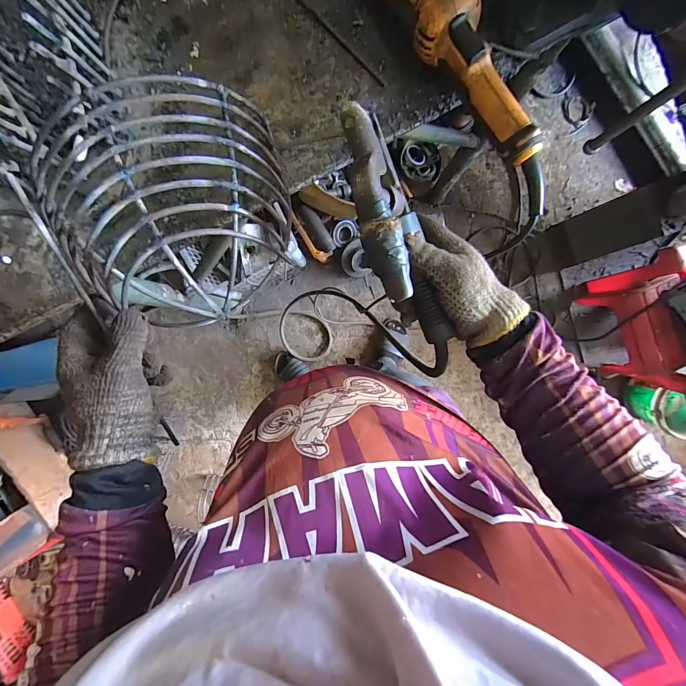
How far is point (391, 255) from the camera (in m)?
0.294
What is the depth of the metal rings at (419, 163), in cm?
114.5
